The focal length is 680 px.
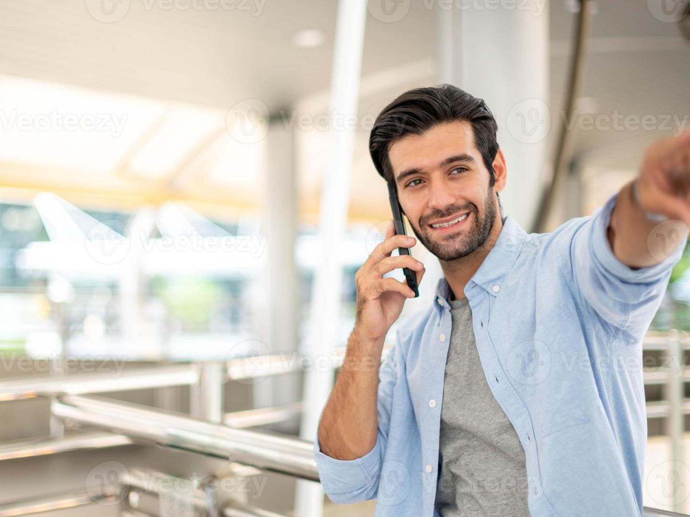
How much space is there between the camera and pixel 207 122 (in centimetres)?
893

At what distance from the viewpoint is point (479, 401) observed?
46.5 inches

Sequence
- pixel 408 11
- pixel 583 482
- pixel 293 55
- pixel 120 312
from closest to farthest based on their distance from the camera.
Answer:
pixel 583 482
pixel 408 11
pixel 293 55
pixel 120 312

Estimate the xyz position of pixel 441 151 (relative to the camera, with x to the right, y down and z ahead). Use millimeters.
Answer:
(180, -200, 1269)

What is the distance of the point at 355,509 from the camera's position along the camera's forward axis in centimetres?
414

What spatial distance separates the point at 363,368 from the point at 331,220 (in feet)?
4.85

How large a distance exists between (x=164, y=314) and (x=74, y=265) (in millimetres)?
2962

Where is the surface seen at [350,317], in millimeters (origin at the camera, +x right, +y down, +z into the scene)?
(107, 1097, 12590)

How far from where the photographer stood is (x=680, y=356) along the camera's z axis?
3.80 meters

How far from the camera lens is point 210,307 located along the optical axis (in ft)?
36.6

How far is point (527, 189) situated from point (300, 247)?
5.81 metres

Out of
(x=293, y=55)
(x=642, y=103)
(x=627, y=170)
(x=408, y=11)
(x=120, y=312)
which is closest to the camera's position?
(x=408, y=11)

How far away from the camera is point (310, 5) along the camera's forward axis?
5.09 meters

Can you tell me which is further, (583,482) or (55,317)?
(55,317)

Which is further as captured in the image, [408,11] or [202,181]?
[202,181]

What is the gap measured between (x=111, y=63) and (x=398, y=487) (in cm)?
582

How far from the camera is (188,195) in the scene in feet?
33.6

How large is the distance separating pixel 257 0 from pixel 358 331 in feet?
13.9

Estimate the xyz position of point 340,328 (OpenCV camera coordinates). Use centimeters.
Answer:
(-8, 121, 1156)

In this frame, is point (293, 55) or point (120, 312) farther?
point (120, 312)

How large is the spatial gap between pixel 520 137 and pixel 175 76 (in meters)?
5.17

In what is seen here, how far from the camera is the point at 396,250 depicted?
209 cm

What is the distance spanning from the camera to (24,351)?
6.19m
